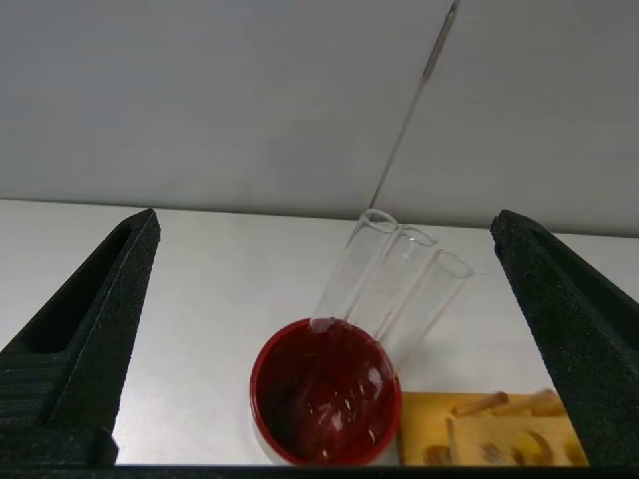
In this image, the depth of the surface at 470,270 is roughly 37.9 cm.
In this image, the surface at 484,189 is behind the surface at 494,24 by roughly 12.6 cm.
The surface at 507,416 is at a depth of 24.4 cm.
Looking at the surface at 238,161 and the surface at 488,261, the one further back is the surface at 488,261.
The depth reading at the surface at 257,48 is 25.4 cm.
